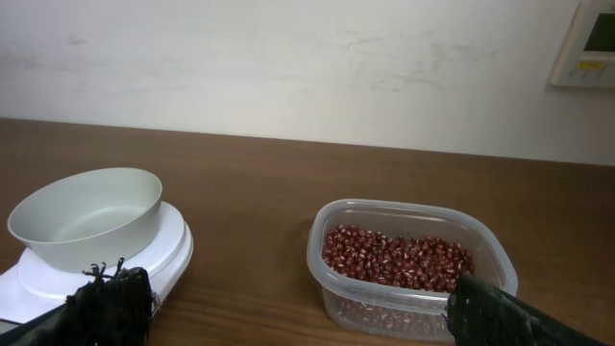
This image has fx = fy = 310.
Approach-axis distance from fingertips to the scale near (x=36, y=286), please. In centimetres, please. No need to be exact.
Around 12 cm to go.
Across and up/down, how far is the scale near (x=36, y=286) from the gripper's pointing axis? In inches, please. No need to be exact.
It's 9 in to the left and 5 in down.
